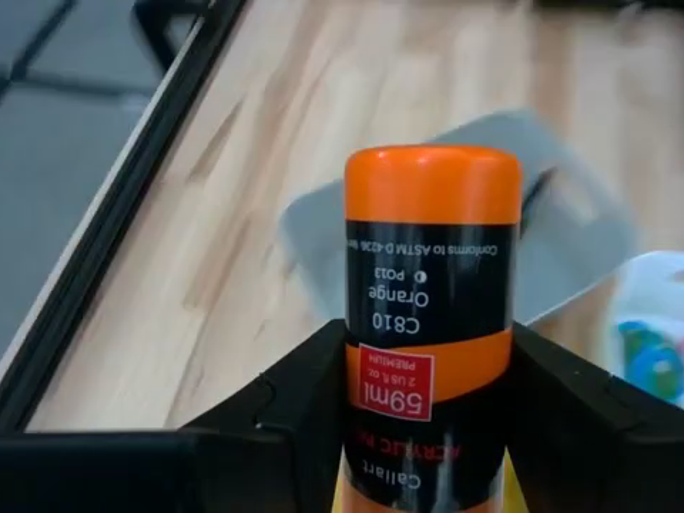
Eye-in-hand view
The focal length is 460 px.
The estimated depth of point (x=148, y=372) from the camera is 34.6 centimetres.
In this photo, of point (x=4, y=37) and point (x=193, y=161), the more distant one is point (x=4, y=37).
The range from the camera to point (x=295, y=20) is 51.6 centimetres.
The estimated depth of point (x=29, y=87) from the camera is 185.0 centimetres.
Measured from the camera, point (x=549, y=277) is 33.7 centimetres away.
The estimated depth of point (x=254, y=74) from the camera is 48.2 centimetres.
